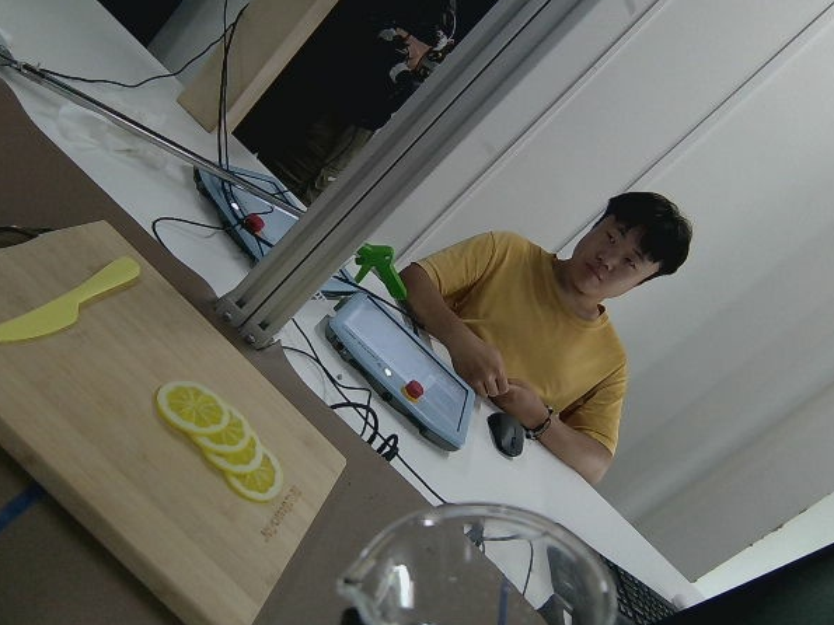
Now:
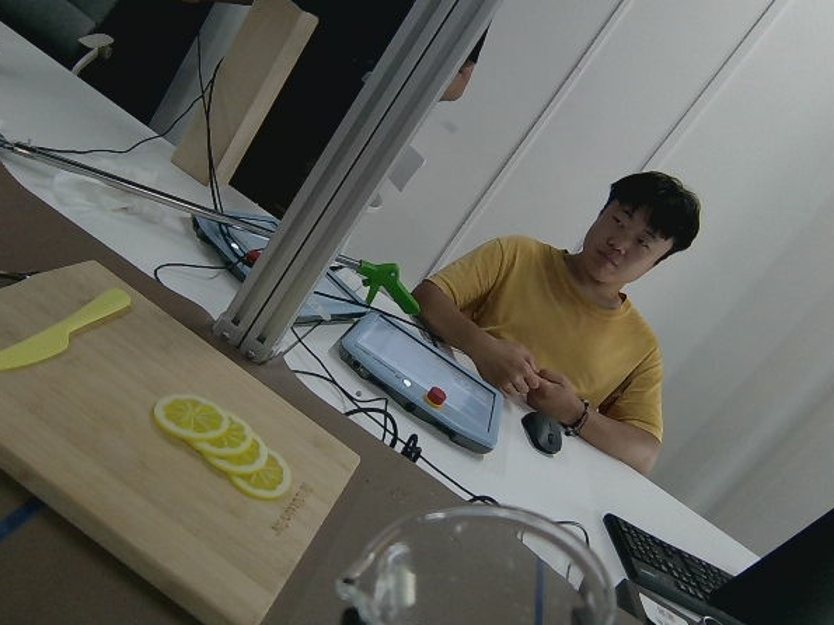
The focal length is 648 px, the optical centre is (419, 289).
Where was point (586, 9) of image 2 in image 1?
[613, 9]
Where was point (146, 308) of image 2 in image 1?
[153, 280]
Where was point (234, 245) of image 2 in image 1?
[235, 206]
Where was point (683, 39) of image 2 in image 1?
[702, 59]
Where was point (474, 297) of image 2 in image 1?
[459, 288]
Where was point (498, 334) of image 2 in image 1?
[477, 329]
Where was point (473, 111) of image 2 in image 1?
hidden
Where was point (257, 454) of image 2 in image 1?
[253, 453]
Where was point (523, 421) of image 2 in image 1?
[489, 420]
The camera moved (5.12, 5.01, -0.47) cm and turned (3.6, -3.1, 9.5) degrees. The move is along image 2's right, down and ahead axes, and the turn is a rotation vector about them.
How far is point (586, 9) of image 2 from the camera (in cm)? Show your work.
In image 1: (613, 9)
Lens distortion: small
Without the rotation = (613, 9) rotated by (-3.6, 3.1, -9.5) degrees = (601, 22)
Parallax in x = 601 − 586 = 15 px
Pixels from centre = 601 − 419 = 182 px
Depth = (focal length × move right − pixels from centre × move ahead) / parallax = (648 × 5.12 − 182 × (-0.47)) / 15 = (3317.76 − (-85.54)) / 15 = 3403.3 / 15 = 226.9 cm
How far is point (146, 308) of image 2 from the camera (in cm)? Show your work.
In image 1: (153, 280)
Lens distortion: small
Without the rotation = (153, 280) rotated by (-3.6, 3.1, -9.5) degrees = (198, 361)
Parallax in y = 361 − 308 = 53 px
Pixels from centre = 361 − 289 = 72 px
Depth = (focal length × move down − pixels from centre × move ahead) / parallax = (648 × 5.01 − 72 × (-0.47)) / 53 = (3246.48 − (-33.84)) / 53 = 3280.32 / 53 = 61.9 cm
